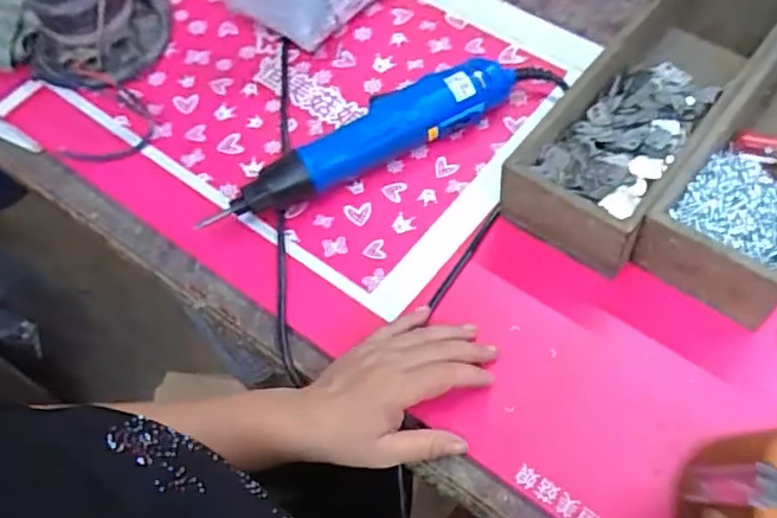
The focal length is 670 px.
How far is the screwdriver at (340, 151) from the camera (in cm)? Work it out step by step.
Edges: (202, 224), (516, 74)
True size across the line of sight ≈ 27.8 cm
Size in pixels = √((516 − 202)² + (224 − 74)²) = 348 px
Distance from the camera = focal length × true size / size in pixels = 670 × 27.8 / 348 = 53.5 cm
